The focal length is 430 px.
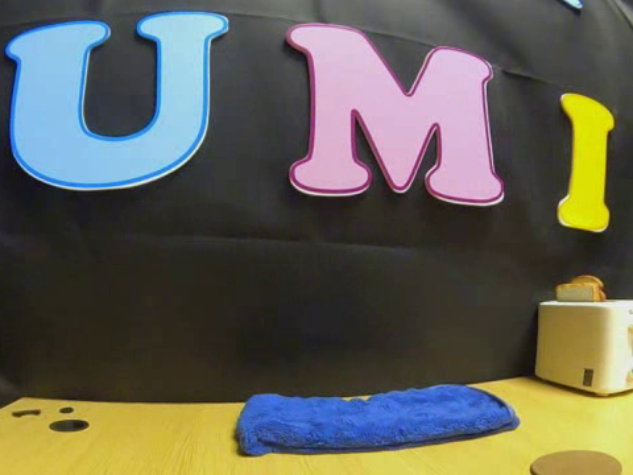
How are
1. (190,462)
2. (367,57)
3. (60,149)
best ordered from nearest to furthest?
(190,462) < (60,149) < (367,57)

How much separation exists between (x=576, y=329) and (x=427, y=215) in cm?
33.8

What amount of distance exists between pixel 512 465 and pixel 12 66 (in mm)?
865

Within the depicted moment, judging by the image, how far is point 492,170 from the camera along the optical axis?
26.10 inches

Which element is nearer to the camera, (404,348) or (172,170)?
(172,170)

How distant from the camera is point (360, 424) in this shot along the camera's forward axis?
0.439 metres

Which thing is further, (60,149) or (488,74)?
(488,74)

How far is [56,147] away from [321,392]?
0.575 m

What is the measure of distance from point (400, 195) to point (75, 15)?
1.975 feet

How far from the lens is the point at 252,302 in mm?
587

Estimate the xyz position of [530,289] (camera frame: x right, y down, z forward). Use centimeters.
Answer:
(39.4, 8.8, 69.6)

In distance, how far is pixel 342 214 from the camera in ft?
2.021

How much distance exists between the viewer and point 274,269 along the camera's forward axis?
59.4 centimetres

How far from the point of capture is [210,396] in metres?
0.578

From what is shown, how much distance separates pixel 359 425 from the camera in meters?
0.435

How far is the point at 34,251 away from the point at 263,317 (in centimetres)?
35.2

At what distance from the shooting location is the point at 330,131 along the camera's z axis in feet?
1.993

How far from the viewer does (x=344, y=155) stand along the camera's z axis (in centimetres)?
61.2

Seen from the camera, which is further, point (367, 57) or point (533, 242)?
point (533, 242)

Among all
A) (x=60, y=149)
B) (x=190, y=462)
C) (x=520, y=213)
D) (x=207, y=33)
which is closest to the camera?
(x=190, y=462)

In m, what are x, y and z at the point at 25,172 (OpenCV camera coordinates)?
(-0.400, -0.125, 0.491)

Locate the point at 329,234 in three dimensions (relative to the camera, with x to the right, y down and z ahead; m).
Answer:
(0.019, -0.006, 0.613)

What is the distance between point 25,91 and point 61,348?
17.70 inches
